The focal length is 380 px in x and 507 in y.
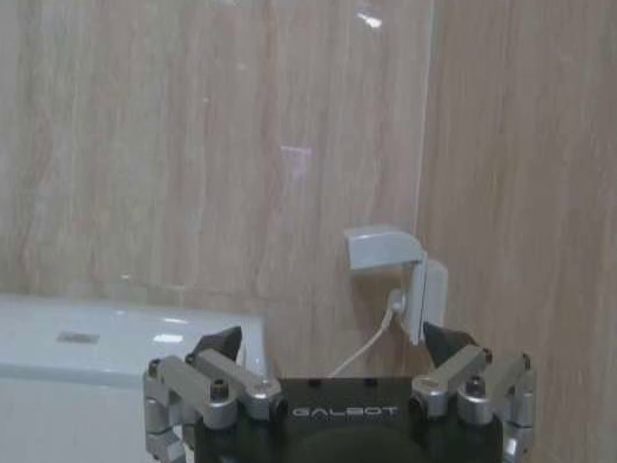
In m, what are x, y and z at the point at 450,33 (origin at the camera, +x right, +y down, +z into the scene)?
(0.234, -0.244, 0.612)

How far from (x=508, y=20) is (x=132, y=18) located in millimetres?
596

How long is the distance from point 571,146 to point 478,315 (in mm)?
196

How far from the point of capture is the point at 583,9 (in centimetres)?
33.4

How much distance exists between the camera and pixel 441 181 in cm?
61.4

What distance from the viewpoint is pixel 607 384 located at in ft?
0.950

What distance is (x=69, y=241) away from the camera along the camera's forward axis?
65.3 centimetres

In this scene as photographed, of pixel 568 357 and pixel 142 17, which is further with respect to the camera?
pixel 142 17

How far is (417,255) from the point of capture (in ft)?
1.842

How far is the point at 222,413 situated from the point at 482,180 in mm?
454

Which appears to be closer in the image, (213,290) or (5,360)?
(5,360)

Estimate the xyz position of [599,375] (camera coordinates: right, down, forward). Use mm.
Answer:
(232, 86, 295)

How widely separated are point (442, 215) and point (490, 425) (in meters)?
0.511

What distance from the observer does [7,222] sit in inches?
25.43

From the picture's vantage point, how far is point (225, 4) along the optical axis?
67.3 centimetres

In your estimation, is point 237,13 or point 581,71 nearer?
point 581,71

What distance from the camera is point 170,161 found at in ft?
2.176

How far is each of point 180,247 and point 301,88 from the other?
0.978ft

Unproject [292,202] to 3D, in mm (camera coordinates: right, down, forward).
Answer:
(-29, -39, 676)

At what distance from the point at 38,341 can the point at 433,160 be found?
0.582m

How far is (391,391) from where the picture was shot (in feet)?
0.422
